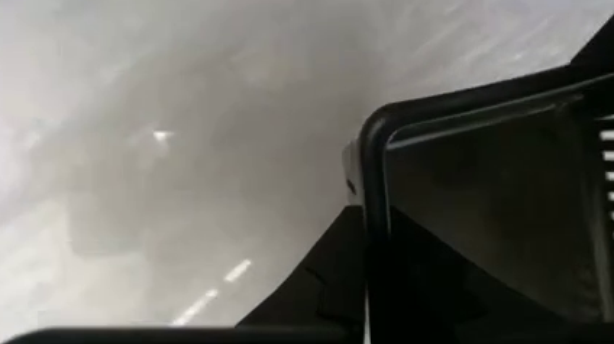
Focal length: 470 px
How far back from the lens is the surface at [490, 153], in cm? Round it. 14cm.
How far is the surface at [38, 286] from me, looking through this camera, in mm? 163mm.
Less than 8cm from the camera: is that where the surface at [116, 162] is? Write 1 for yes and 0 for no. 0
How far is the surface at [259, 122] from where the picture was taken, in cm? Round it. 17cm.
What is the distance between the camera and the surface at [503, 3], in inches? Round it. 7in.
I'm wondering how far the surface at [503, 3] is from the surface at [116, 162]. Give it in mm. 157mm.
